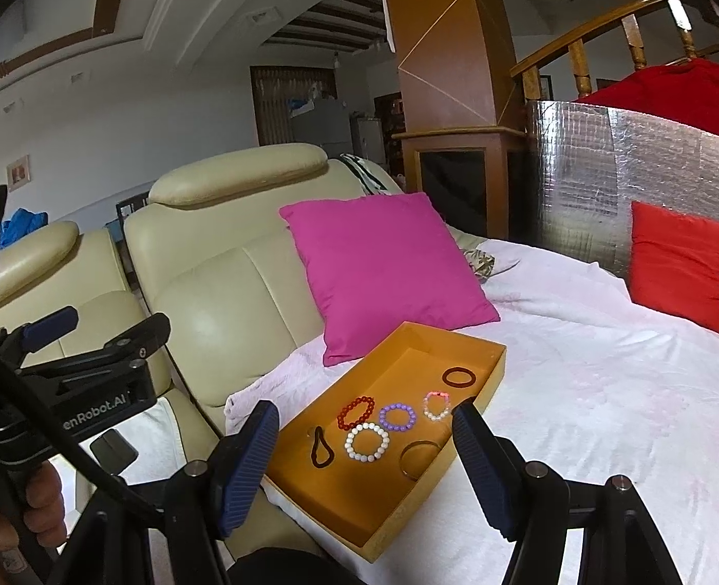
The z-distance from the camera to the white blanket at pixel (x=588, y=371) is 17.8 in.
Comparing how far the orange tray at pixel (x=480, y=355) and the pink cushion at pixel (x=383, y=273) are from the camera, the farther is the pink cushion.
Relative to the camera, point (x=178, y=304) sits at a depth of 23.1 in.
